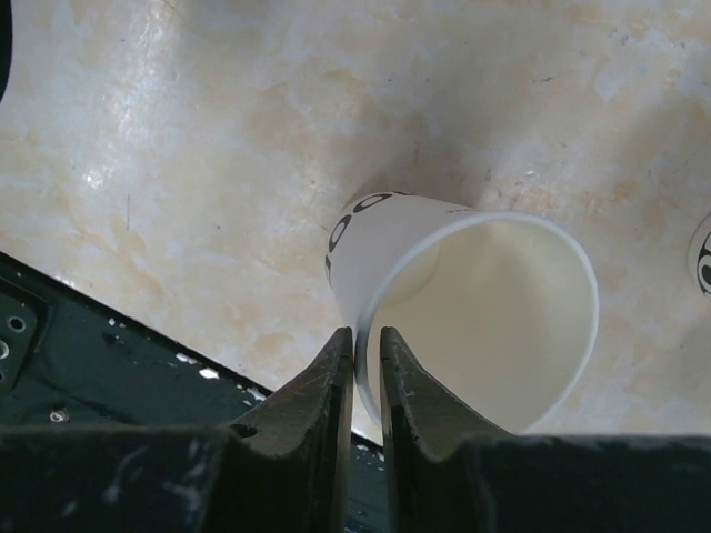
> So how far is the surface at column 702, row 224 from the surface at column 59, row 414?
The distance is about 39.2 cm.
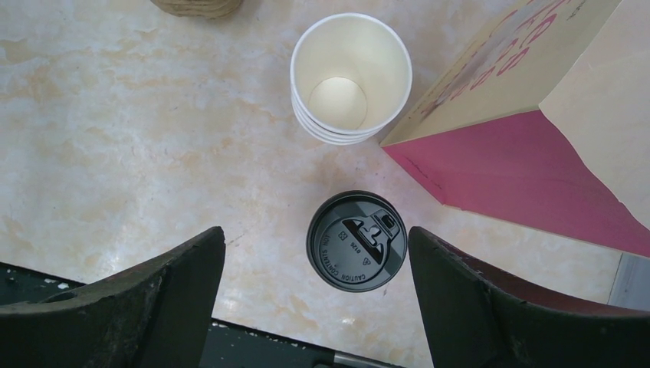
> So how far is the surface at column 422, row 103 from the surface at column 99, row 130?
The distance is about 37.9 cm.
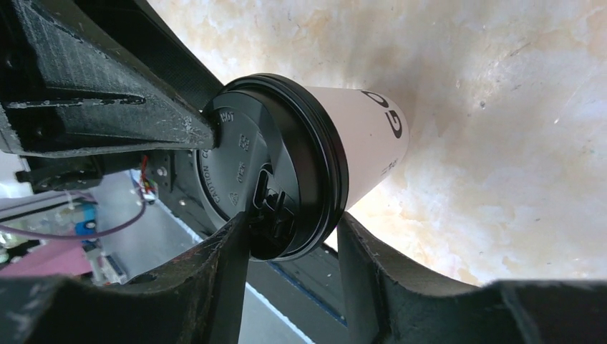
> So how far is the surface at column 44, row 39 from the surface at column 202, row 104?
The distance is about 7.7 cm.
